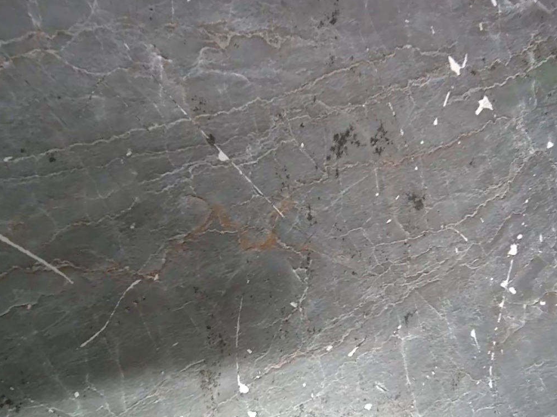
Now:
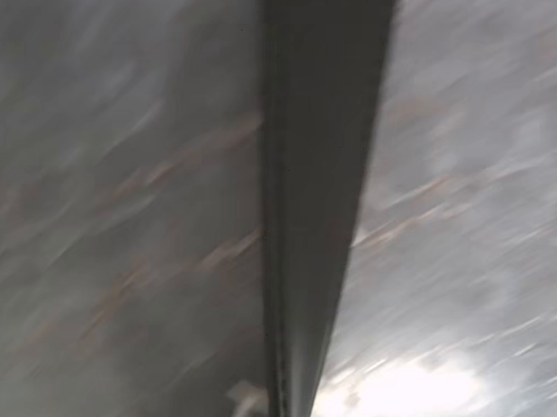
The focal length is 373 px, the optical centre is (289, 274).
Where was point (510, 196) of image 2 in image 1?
[91, 48]
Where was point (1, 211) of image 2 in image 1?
out of view
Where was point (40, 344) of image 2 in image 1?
out of view
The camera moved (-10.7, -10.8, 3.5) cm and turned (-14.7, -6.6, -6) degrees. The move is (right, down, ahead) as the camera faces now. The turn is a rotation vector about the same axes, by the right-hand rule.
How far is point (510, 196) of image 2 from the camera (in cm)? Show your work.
Same point in image 1: (91, 48)
Lens distortion: small, but non-square pixels can throw off triangulation
Depth ≈ 9.3 cm
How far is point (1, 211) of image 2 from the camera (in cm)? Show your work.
Same point in image 1: out of view, so can't triangulate
Depth ≈ 8.0 cm
